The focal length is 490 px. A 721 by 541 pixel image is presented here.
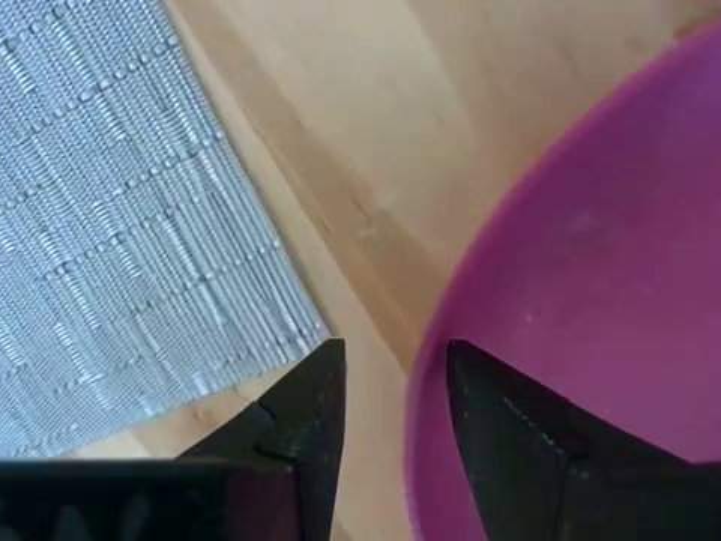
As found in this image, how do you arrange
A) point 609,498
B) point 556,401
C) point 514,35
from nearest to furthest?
point 609,498, point 556,401, point 514,35

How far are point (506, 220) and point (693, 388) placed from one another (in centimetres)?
6.5

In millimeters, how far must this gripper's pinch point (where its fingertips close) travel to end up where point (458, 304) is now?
24

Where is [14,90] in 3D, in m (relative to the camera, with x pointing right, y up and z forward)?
(-0.089, 0.046, 0.122)

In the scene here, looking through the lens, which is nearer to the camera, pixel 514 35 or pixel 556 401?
pixel 556 401

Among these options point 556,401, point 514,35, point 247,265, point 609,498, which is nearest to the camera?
point 609,498

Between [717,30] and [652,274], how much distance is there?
5.2 centimetres

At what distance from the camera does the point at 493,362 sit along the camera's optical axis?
9.2cm

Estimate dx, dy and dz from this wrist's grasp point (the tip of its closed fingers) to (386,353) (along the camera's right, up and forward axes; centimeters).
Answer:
(-0.1, -0.2, 1.9)

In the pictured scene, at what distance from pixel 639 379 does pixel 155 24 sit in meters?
0.147

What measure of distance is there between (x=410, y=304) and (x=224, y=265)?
5.0 cm

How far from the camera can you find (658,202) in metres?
0.111

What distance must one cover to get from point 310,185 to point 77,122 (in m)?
0.062

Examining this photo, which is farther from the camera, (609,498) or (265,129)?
(265,129)

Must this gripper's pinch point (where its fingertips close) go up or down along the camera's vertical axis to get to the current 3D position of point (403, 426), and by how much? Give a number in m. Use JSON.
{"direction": "down", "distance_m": 0.022}

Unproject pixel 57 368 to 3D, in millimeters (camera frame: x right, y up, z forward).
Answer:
(-89, -29, 141)

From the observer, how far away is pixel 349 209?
0.120 m

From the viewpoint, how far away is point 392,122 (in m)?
0.114

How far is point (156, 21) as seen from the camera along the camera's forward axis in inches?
4.48

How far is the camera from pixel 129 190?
125mm

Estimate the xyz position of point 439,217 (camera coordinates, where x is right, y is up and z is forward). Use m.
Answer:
(0.019, 0.013, 0.118)

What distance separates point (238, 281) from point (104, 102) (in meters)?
0.055

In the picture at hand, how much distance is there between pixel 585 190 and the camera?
112mm

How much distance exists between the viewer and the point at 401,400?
0.431ft

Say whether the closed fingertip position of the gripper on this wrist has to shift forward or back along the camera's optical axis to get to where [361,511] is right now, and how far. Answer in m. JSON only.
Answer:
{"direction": "forward", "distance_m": 0.032}

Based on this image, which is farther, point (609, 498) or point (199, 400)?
point (199, 400)

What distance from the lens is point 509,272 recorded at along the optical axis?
119 millimetres
